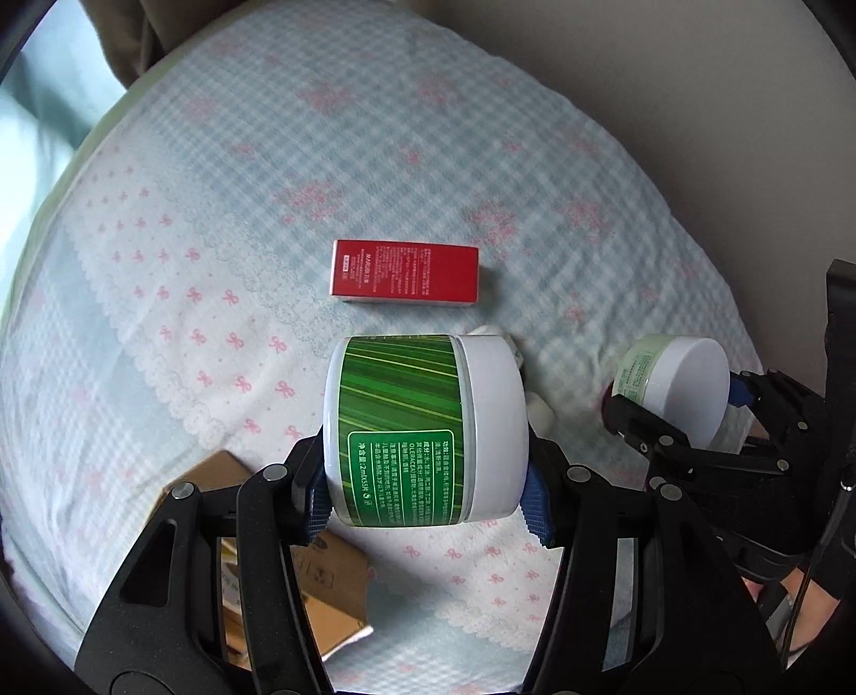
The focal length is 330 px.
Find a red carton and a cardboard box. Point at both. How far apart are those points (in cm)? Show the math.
Red carton: at (406, 272), depth ≈ 22.7 cm
Cardboard box: at (320, 577), depth ≈ 17.9 cm
Offset in the image plane ≈ 22.8 cm
Depth offset = 22.7 - 17.9 = 4.8 cm
Straight-line distance = √(offset in the image plane² + depth offset²) = √(22.8² + 4.8²) = 23.3 cm
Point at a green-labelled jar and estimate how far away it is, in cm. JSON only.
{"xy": [422, 427], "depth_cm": 8.3}
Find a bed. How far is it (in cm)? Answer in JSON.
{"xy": [481, 160], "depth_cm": 27.4}
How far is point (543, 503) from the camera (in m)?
0.071
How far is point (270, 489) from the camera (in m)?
0.068
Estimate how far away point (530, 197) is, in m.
0.278
